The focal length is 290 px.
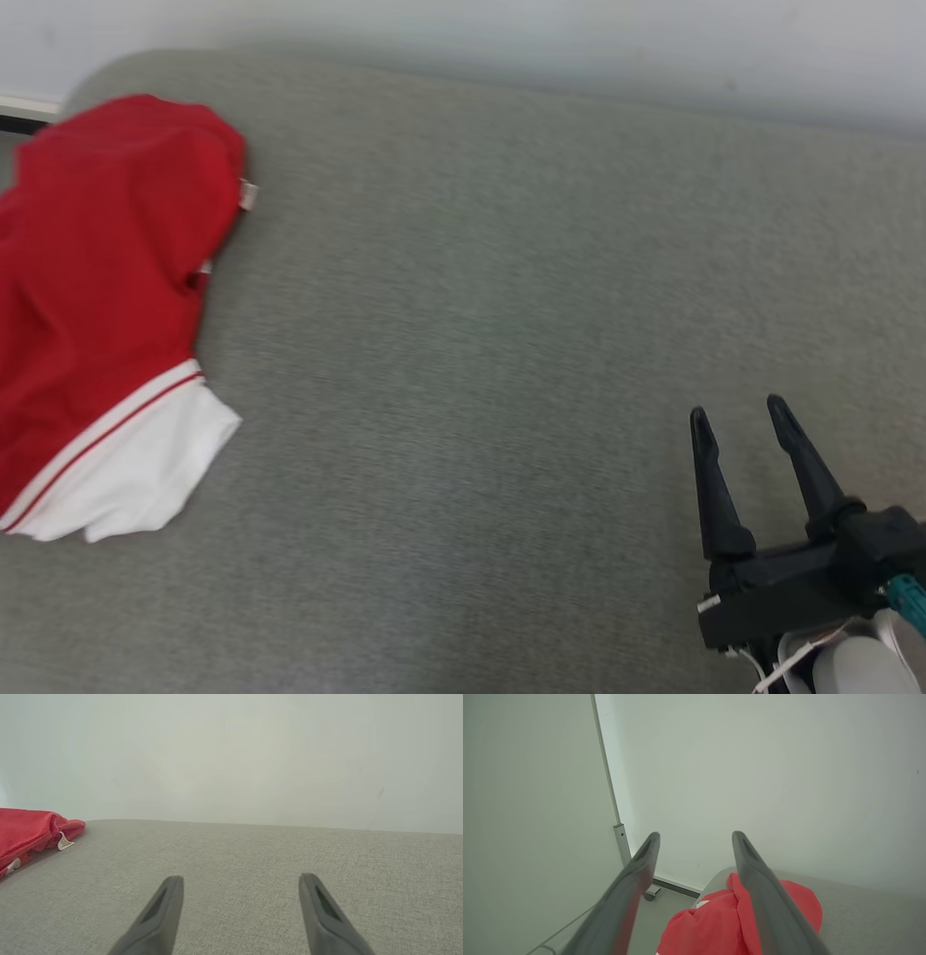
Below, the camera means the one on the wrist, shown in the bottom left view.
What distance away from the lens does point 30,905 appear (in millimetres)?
293

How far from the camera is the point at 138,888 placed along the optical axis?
279 mm

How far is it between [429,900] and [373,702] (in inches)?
13.40

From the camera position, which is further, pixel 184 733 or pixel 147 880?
pixel 184 733

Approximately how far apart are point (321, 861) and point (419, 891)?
89mm

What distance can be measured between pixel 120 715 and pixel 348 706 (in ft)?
1.522

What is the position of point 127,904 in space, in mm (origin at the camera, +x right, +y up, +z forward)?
(-93, -71, 257)

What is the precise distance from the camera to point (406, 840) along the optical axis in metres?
0.292

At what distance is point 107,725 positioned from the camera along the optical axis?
2.278ft

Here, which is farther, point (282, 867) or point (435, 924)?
point (282, 867)

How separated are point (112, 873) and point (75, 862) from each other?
0.088 m

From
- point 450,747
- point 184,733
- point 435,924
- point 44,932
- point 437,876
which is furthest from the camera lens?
point 184,733

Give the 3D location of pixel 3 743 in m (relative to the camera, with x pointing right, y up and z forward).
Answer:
(-0.657, 0.229, 0.910)

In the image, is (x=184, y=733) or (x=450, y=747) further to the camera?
(x=184, y=733)

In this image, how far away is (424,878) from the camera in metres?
0.216

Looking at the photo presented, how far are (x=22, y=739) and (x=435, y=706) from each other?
0.965 metres

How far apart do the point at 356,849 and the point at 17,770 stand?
3.331ft

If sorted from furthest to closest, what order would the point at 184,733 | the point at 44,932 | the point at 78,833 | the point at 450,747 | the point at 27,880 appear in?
the point at 184,733, the point at 78,833, the point at 450,747, the point at 27,880, the point at 44,932

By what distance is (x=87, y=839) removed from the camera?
1.491ft

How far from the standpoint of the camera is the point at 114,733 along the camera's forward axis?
0.693 metres

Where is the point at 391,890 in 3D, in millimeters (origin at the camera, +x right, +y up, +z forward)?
(124, -50, 208)

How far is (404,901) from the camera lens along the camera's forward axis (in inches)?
7.67

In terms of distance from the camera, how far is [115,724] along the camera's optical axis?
0.682 metres
